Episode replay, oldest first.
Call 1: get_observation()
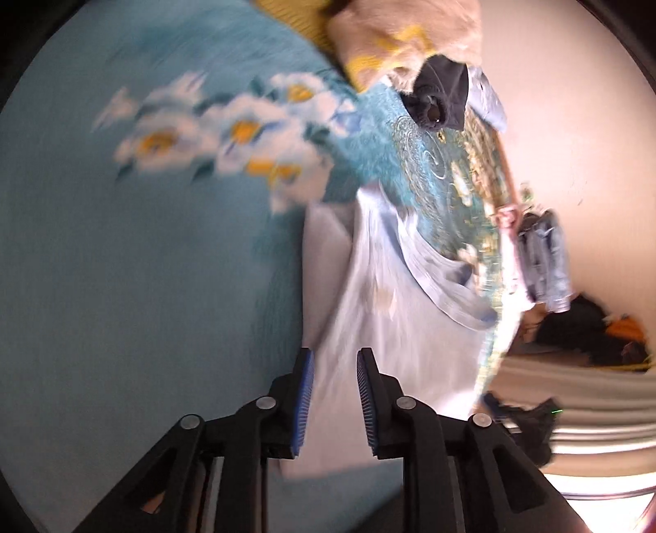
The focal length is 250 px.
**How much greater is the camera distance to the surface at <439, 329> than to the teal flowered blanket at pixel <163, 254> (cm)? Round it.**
15 cm

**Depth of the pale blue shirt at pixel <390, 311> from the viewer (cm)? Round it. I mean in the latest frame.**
21 cm

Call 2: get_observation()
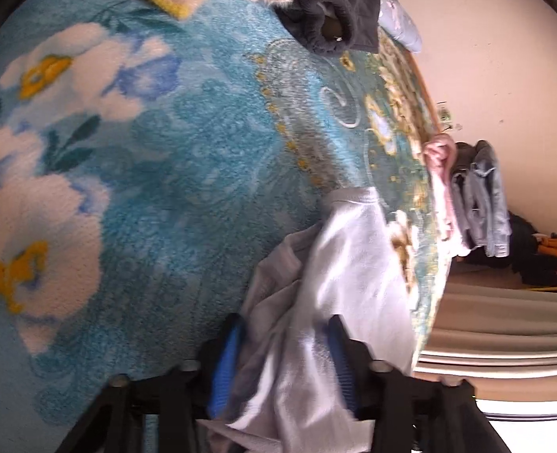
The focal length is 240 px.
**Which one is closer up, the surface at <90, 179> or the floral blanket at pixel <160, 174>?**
the surface at <90, 179>

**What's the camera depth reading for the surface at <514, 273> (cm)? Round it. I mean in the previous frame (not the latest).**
56 cm

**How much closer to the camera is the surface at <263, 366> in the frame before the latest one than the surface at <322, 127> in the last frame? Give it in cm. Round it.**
4 cm

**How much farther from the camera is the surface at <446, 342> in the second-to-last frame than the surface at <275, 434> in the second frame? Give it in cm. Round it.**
18 cm

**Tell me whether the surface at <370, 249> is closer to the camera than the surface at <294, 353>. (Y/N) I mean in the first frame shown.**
N

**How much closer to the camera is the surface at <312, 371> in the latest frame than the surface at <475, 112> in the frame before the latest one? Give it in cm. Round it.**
38 cm

